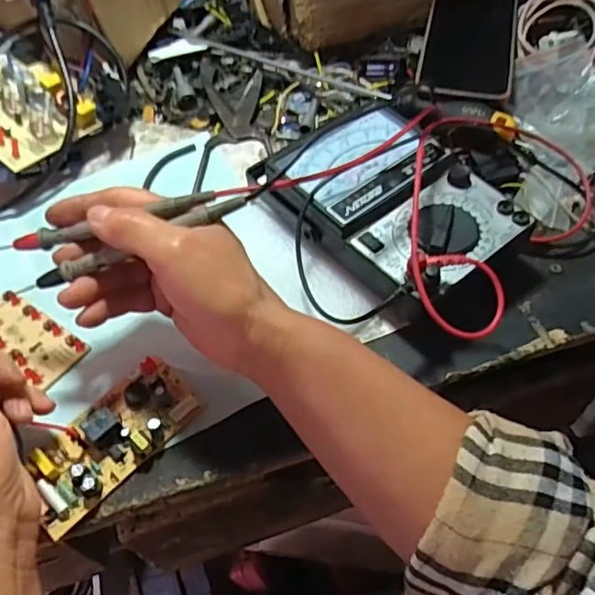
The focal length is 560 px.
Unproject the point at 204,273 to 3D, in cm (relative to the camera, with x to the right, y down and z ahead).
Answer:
(-4.6, -1.2, 27.8)

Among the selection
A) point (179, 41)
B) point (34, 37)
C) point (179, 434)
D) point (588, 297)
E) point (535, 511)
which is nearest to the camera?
point (535, 511)

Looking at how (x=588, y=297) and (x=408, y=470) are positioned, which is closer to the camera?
(x=408, y=470)

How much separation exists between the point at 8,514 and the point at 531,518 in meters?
0.245

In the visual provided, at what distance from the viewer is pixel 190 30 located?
59.3cm

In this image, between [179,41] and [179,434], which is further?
[179,41]

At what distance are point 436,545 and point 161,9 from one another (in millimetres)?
537

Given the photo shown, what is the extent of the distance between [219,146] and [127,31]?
16.0 cm

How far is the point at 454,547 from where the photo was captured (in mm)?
267

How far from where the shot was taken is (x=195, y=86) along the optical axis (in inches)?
21.35

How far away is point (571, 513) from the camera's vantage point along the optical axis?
0.264 meters

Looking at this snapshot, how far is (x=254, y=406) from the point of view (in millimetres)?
348

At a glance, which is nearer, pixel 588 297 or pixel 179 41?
pixel 588 297

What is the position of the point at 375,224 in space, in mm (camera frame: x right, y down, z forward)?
(53, -49, 380)

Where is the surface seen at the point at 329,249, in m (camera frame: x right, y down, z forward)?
(0.023, -0.034, 0.399)

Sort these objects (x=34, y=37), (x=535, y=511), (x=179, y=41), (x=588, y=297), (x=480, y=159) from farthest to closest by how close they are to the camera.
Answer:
(x=179, y=41)
(x=34, y=37)
(x=480, y=159)
(x=588, y=297)
(x=535, y=511)

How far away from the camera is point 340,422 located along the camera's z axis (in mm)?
287

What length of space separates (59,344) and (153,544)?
16.6cm

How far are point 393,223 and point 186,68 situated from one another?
12.16 inches

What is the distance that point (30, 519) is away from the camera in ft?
0.923

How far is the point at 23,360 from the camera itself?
375mm

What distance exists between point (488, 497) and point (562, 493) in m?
0.037

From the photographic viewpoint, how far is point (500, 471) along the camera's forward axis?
0.270 metres
